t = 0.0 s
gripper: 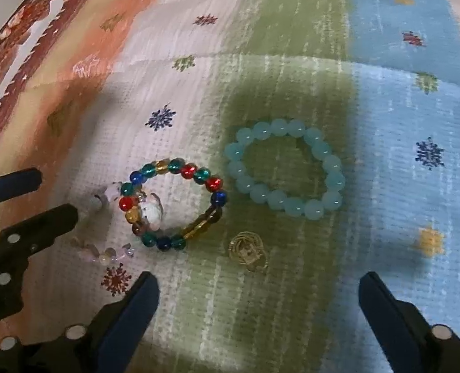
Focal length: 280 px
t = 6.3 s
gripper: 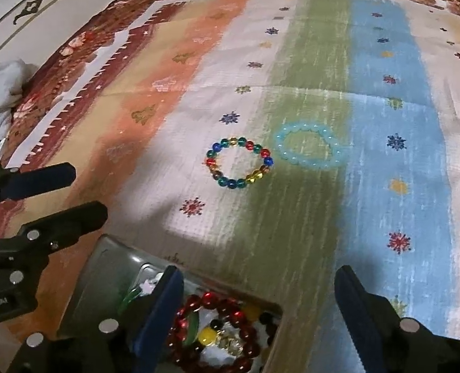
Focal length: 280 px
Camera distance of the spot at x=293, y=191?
24.9 cm
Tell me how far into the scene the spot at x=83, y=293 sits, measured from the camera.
17.2 cm
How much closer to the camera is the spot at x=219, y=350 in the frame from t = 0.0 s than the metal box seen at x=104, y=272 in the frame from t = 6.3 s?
5.1 cm
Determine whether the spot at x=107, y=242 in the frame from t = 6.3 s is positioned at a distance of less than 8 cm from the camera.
nope
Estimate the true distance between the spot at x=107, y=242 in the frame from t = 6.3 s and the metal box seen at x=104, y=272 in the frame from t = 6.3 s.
2.5 cm
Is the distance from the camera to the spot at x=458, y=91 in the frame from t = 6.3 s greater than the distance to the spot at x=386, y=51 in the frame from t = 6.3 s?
nope
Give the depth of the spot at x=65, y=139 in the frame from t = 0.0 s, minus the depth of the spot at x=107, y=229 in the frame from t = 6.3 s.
-4.5 cm
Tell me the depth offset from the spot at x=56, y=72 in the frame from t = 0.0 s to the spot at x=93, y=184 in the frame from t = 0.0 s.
-7.6 cm
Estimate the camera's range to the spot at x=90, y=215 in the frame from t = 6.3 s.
13.9 cm
